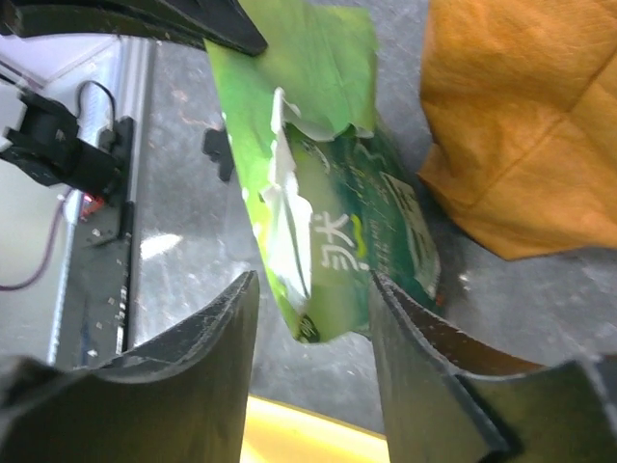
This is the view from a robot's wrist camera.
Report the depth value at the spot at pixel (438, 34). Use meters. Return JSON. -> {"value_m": 0.239}
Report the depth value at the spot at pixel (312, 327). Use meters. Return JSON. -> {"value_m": 0.162}
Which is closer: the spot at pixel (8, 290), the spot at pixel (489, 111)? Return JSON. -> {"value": "spot at pixel (489, 111)"}
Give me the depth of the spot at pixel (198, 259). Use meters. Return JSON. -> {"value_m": 0.472}
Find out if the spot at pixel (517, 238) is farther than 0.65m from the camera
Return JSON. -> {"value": false}
